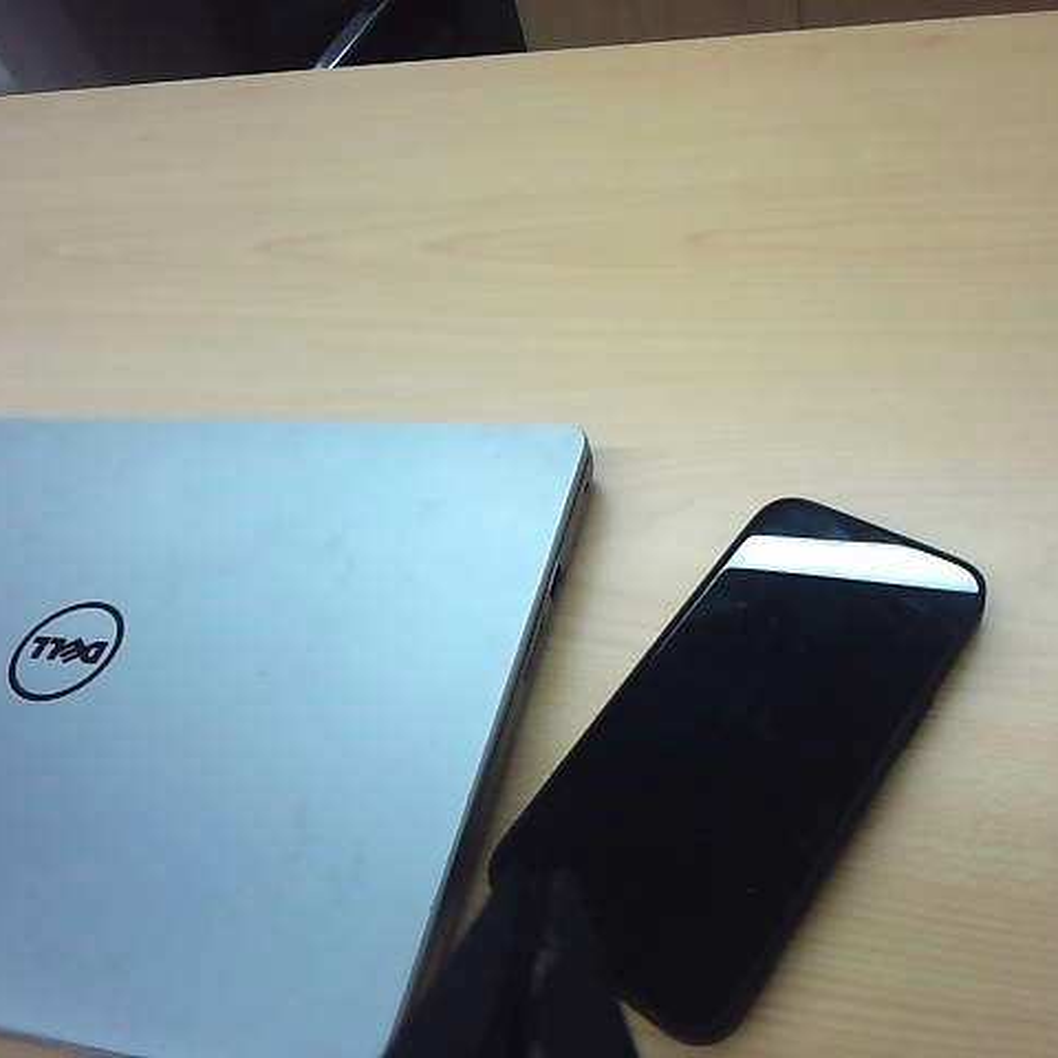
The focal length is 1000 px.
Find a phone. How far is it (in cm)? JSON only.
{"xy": [779, 728], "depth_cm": 28.8}
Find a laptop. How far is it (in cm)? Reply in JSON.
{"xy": [230, 704], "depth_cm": 31.7}
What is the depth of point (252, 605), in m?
0.34
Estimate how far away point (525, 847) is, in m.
0.28
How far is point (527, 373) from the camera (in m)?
0.43
